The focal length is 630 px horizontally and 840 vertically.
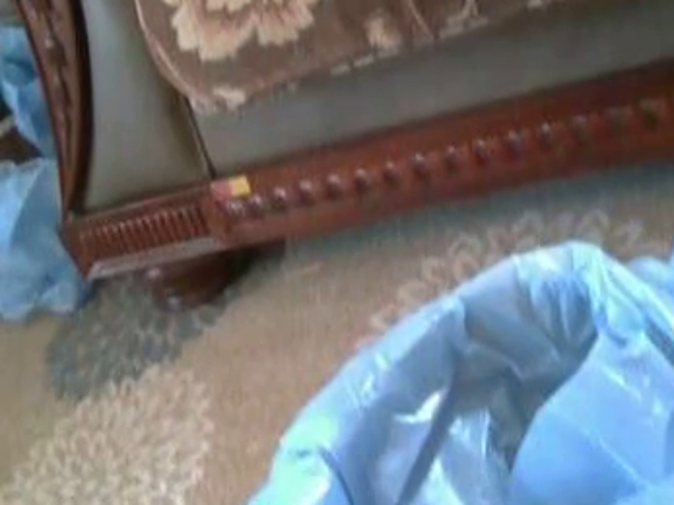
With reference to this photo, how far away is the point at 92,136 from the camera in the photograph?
3.055 ft

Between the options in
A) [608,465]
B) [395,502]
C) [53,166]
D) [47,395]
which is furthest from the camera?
[53,166]

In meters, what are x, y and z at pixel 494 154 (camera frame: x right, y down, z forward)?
(0.194, -0.090, 0.767)

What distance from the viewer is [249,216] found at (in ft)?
2.985

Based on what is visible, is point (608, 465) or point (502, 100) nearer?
point (608, 465)

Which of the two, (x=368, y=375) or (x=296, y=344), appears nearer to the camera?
(x=368, y=375)

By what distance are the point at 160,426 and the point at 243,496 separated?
19.8cm

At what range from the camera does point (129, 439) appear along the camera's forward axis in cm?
88.1

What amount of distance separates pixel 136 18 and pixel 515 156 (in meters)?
0.473

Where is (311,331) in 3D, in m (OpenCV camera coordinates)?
(-0.032, 0.083, 0.891)

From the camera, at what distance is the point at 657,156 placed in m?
0.710

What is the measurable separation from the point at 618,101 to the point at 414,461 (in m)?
0.513

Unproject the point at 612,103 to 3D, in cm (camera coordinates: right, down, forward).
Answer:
(31.6, -12.9, 70.1)

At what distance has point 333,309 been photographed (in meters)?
0.905

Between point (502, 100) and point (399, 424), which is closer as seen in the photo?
point (399, 424)

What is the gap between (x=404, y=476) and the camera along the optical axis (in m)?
0.321

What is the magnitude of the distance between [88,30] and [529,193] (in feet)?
1.961

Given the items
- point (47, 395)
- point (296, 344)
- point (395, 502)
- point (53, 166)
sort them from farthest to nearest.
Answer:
1. point (53, 166)
2. point (47, 395)
3. point (296, 344)
4. point (395, 502)

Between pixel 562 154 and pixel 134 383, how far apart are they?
2.127ft

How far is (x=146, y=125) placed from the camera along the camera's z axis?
89.0 centimetres

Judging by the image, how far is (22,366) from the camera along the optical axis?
44.53 inches

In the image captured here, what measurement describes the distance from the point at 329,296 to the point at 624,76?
17.91 inches

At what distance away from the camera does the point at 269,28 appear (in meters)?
0.695
